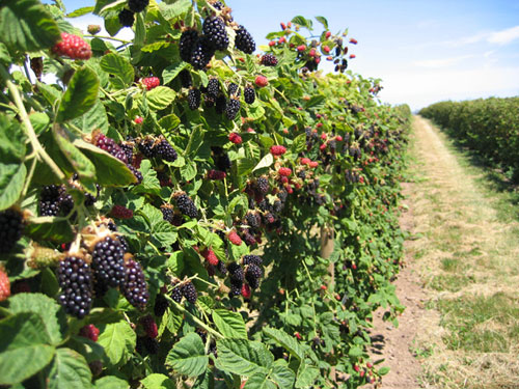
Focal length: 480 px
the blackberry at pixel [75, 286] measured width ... 16 mm
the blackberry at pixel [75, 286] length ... 33 mm
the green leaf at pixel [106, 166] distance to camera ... 300 mm
